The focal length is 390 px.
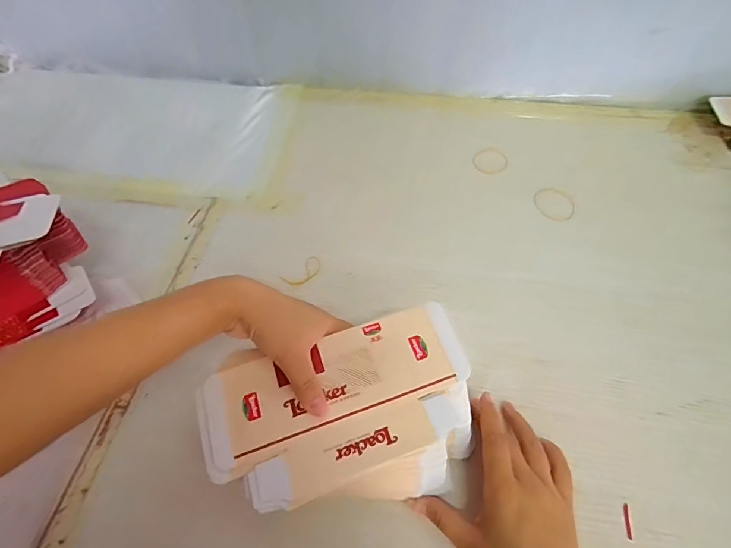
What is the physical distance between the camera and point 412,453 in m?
0.271

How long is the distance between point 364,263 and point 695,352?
13.46 inches

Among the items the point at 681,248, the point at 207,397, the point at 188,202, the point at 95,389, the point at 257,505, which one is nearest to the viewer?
the point at 95,389

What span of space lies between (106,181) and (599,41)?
714 mm

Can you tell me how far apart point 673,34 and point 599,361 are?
1.566 ft

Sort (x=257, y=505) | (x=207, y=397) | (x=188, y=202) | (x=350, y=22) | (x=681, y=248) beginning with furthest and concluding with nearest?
(x=350, y=22) > (x=188, y=202) > (x=681, y=248) > (x=207, y=397) > (x=257, y=505)

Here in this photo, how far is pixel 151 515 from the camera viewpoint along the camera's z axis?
312 millimetres

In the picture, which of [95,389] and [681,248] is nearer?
[95,389]

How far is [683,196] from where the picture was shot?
480 millimetres

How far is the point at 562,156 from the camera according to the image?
1.720 ft

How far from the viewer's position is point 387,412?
284 mm

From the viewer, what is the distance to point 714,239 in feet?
1.476

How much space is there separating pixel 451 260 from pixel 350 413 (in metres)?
0.241

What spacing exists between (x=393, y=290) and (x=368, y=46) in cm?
41.2

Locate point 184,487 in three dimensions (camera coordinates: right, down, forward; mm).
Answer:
(-150, 177, 323)

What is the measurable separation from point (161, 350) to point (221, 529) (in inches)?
6.35

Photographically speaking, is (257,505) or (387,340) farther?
(387,340)

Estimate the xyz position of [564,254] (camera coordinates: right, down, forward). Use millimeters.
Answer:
(236, -23, 460)

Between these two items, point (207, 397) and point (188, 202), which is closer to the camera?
point (207, 397)

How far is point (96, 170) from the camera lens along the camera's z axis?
0.526m

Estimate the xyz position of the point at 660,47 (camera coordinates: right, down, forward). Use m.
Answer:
(0.412, -0.317, 0.543)

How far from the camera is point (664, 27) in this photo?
0.524 metres

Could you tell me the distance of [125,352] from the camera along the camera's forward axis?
0.233 meters
